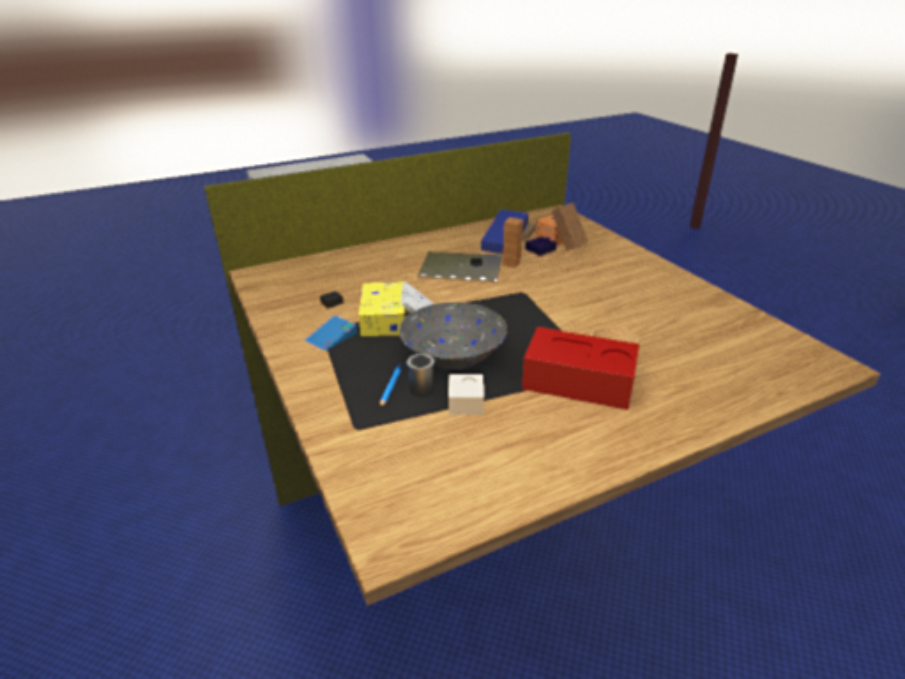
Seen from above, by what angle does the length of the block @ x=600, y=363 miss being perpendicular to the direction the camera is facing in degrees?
19 deg.
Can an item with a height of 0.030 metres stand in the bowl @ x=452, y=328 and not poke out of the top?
Yes.
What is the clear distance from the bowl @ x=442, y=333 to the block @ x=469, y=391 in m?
0.025 metres.
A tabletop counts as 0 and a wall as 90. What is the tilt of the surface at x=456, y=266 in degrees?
0 deg.
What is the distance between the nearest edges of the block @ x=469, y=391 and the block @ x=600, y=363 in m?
0.072 metres.
